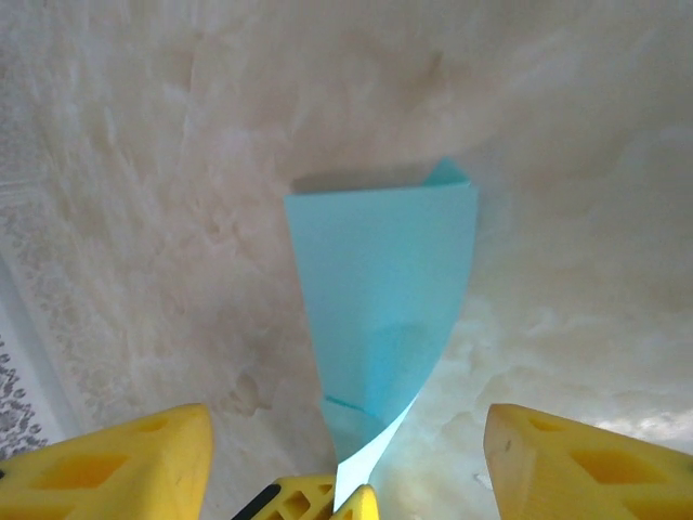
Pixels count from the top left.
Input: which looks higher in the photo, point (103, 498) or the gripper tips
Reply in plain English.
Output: In the photo, the gripper tips appear higher than point (103, 498).
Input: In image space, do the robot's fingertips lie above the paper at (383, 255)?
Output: No.
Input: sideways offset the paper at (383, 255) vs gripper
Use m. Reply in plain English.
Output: Compared with the fingertips, the paper at (383, 255) sits off to the side by 0.014 m right.
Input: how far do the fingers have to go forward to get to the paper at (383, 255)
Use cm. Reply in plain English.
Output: Moving straight along its axis, the tool tip reaches the level of the paper at (383, 255) after 8.5 cm.
